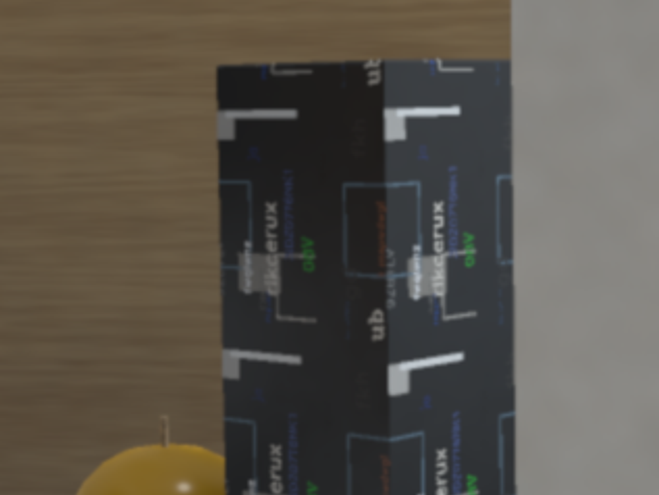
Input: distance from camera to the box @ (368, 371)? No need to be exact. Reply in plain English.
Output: 60 cm from the camera.
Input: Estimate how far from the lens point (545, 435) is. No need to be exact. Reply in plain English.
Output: It's roughly 21 cm from the lens.
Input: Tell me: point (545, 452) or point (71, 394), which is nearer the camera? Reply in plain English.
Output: Point (545, 452) is closer.
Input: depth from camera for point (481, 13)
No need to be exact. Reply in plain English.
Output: 109 cm or so.
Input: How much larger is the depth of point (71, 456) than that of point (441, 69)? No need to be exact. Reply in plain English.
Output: By about 55 cm.
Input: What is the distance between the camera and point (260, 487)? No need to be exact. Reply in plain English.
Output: Around 64 cm.
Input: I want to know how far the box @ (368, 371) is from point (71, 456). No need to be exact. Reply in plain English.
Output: Roughly 58 cm.
